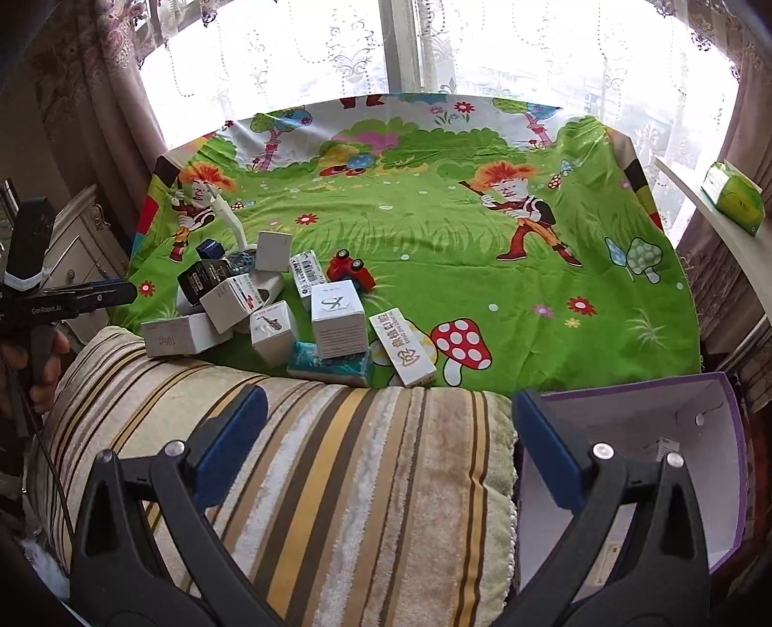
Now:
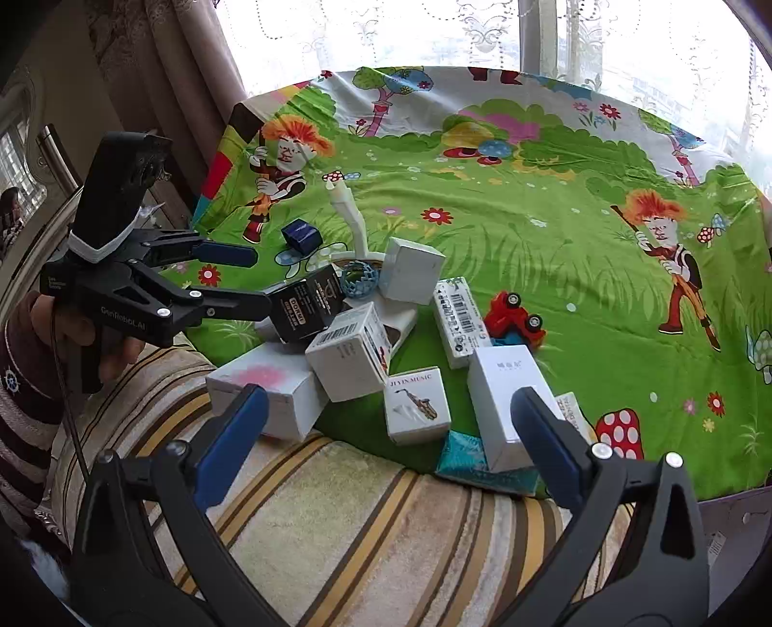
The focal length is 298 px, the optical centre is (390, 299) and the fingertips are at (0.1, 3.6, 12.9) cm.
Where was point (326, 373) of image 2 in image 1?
[212, 310]
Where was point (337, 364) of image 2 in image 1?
[217, 302]
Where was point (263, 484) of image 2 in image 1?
[170, 381]
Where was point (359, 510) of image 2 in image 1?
[226, 385]
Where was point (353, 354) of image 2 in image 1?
[225, 293]
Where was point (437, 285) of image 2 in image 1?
[293, 257]
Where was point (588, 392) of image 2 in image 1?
[421, 310]
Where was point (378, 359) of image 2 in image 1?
[243, 298]
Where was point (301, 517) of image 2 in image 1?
[190, 391]
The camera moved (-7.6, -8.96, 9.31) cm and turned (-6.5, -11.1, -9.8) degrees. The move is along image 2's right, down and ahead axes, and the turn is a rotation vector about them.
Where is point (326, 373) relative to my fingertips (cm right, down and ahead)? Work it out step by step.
Match in image 1: (212, 310)
Lens distortion: significant, but it mostly cancels in the depth
Corrected for the turn = (212, 310) rotated by (6.5, 11.1, 9.8) degrees = (285, 253)
Parallax in y = 253 − 373 = -120 px
Pixels from centre = 253 − 299 = -46 px
Depth = (focal length × move down − pixels from centre × move ahead) / parallax = (298 × (-8.96) − (-46) × 9.31) / (-120) = (-2670.08 − (-428.26)) / (-120) = -2241.82 / (-120) = 18.7 cm
Right of the camera ≈ -4.2 cm
Down from the camera ≈ 4.8 cm
Offset = (right, down, depth) − fingertips = (-4.2, 4.8, 18.7) − (0.1, 3.6, 12.9) = (-4.3, 1.2, 5.8) cm
If I closed now, would that point be between the fingertips? no
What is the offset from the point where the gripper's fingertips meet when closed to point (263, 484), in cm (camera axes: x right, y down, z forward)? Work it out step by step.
Match in image 1: (170, 381)
Lens distortion: too large to triangulate
Estimated depth ≈ 13.4 cm
Right of the camera ≈ -7.2 cm
Down from the camera ≈ 10.5 cm
Offset = (right, down, depth) − fingertips = (-7.2, 10.5, 13.4) − (0.1, 3.6, 12.9) = (-7.3, 6.9, 0.5) cm
If I closed now, would that point be between the fingertips? no
